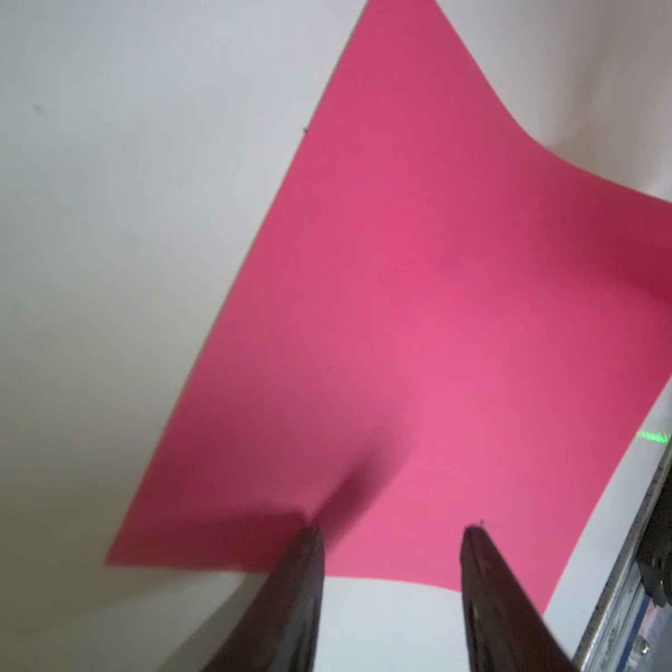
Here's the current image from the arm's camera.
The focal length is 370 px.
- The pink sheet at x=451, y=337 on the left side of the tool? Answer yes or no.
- no
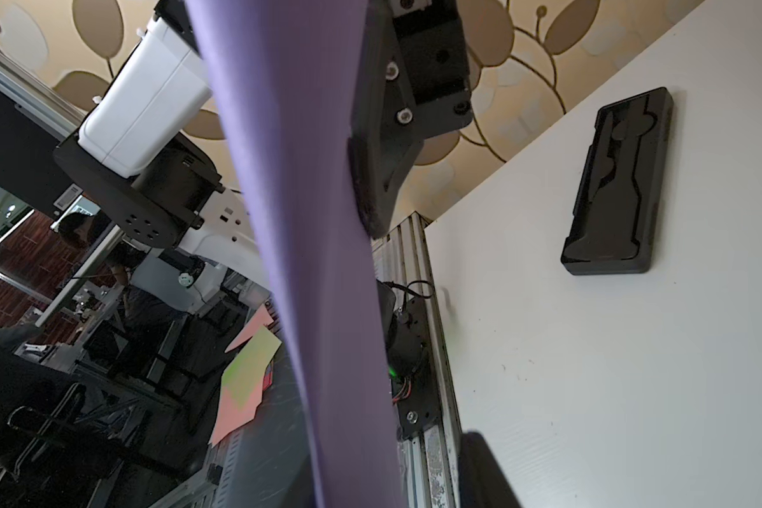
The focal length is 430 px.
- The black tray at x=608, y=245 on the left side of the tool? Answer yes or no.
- no
